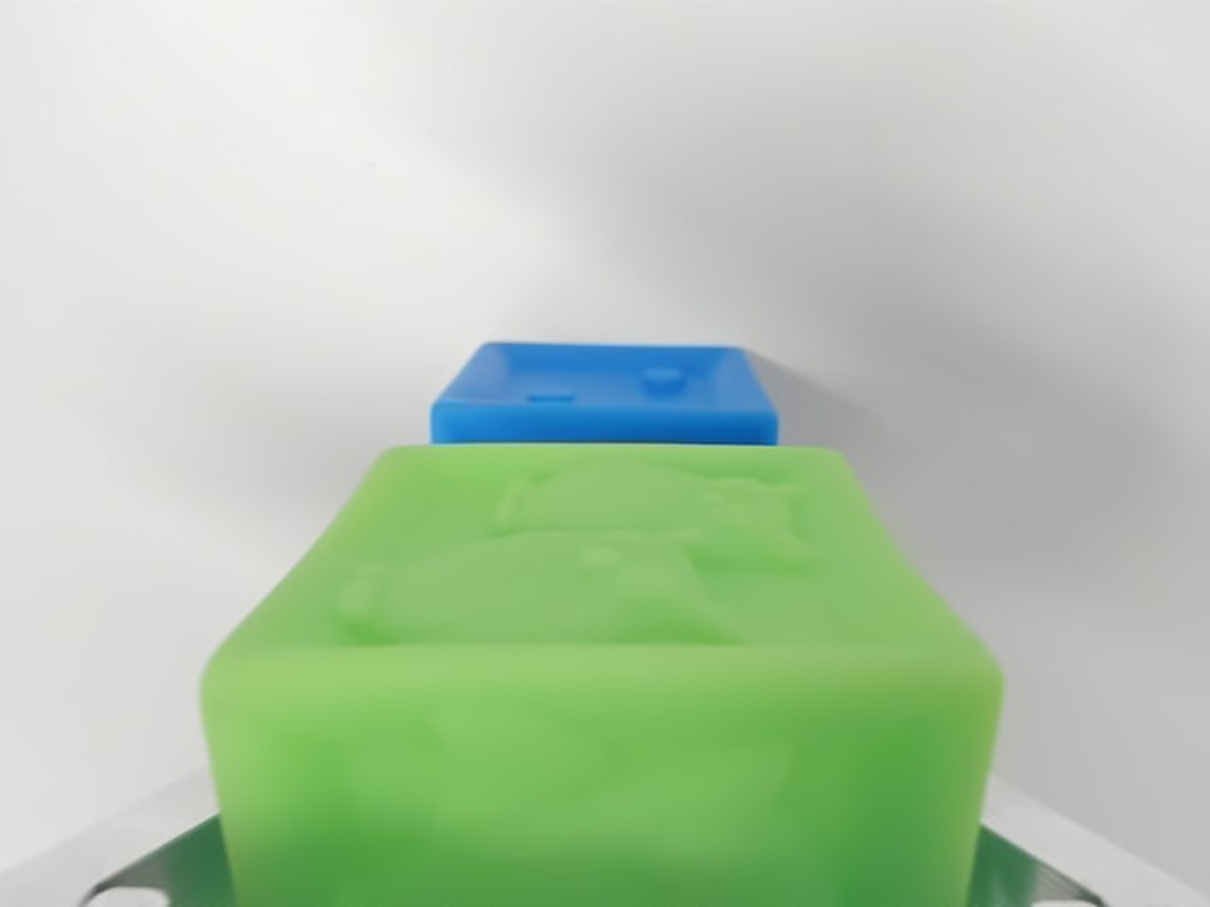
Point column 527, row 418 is 4.8 centimetres above the table.
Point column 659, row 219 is 0.0 centimetres above the table.
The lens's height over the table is 19.4 centimetres.
